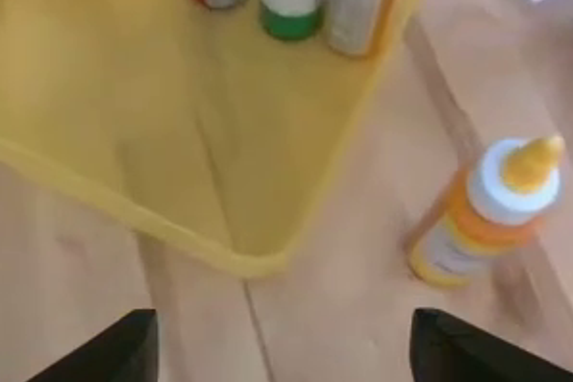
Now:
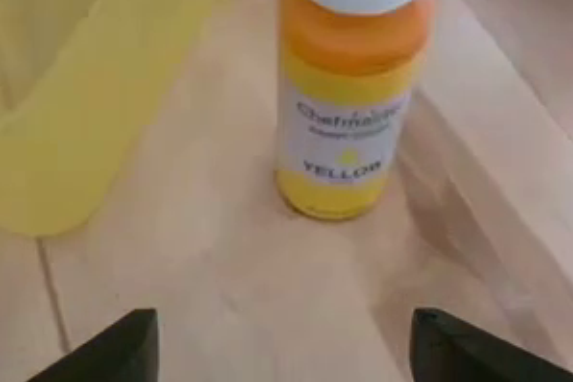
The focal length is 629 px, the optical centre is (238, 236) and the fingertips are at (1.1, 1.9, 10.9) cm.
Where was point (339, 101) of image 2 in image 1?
[474, 251]
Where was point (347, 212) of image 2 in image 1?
[452, 284]
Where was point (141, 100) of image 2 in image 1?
[315, 181]
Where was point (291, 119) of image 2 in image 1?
[434, 240]
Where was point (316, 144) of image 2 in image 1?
[449, 260]
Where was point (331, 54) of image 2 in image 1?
[480, 236]
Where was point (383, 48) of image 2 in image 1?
[509, 238]
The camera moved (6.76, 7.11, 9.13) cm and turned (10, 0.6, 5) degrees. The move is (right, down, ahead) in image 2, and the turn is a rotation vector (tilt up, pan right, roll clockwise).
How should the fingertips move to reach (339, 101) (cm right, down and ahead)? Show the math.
Match in image 1: (474, 251)
Lens distortion: small
With the camera's turn undone = (474, 251) rotated by (-10, -0.6, -5) degrees = (476, 341)
Parallax in y = 341 - 101 = 240 px
Pixels from centre = 341 - 236 = 105 px
Depth = (focal length * move down - pixels from centre * move ahead) / parallax = (629 * 7.11 - 105 * 9.13) / 240 = (4472.19 - 958.65) / 240 = 3513.54 / 240 = 14.6 cm
Right of the camera = (x - centre x) * depth / focal length = (339 - 238) * 14.6 / 629 = 2.3 cm
Down from the camera = (y - centre y) * depth / focal length = (101 - 236) * 14.6 / 629 = -3.1 cm
Offset = (right, down, depth) - fingertips = (2.3, -3.1, 14.6) - (1.1, 1.9, 10.9) = (1.2, -5.0, 3.7) cm
Is that point where the fingertips would close? no
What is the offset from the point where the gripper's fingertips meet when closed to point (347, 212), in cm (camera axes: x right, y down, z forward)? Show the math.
Match in image 1: (452, 284)
Lens distortion: small
With the camera's turn undone = (452, 284) rotated by (-10, -0.6, -5) degrees = (459, 377)
Parallax in y = 377 - 212 = 165 px
Pixels from centre = 377 - 236 = 141 px
Depth = (focal length * move down - pixels from centre * move ahead) / parallax = (629 * 7.11 - 141 * 9.13) / 165 = (4472.19 - 1287.33) / 165 = 3184.86 / 165 = 19.3 cm
Right of the camera = (x - centre x) * depth / focal length = (347 - 238) * 19.3 / 629 = 3.3 cm
Down from the camera = (y - centre y) * depth / focal length = (212 - 236) * 19.3 / 629 = -0.7 cm
Offset = (right, down, depth) - fingertips = (3.3, -0.7, 19.3) - (1.1, 1.9, 10.9) = (2.2, -2.6, 8.4) cm
Is that point where the fingertips would close? no
